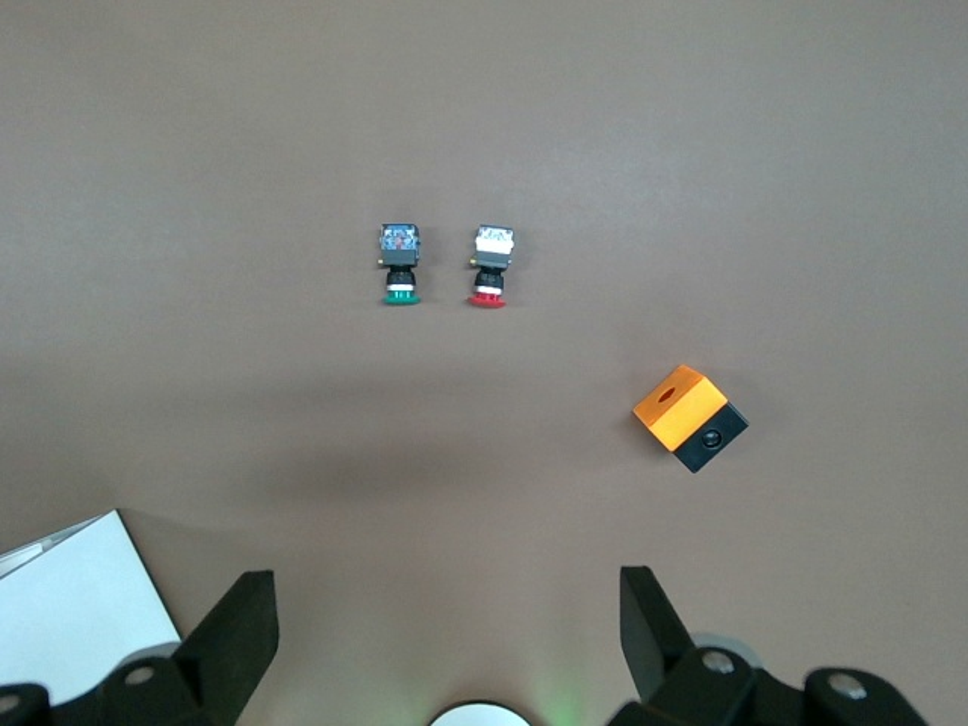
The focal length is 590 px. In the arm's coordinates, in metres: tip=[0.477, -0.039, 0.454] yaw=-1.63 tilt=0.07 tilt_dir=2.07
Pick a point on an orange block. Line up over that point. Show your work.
Orange block: pixel (684, 401)
Going straight down, the gripper lands at: (497, 356)
Gap right in the picture ~ 0.175 m
Gap up in the picture ~ -0.032 m
Picture right, in the arm's axes = (cos(yaw), sin(yaw)) = (cos(-1.63), sin(-1.63)) = (-0.059, -0.998)
Picture up, in the arm's axes = (-sin(yaw), cos(yaw)) = (0.998, -0.059)
Move = gap right * picture right + gap up * picture up = 0.175 * (-0.059, -0.998) + (-0.032) * (0.998, -0.059) = (-0.042, -0.173) m
Target = tip + move = (0.477, -0.039) + (-0.042, -0.173) = (0.435, -0.212) m
Distance to move = sqrt((-0.042)**2 + (-0.173)**2) = 0.178 m
Lined up before moving (within 0.02 m)? 0.178 >= 0.02, so no
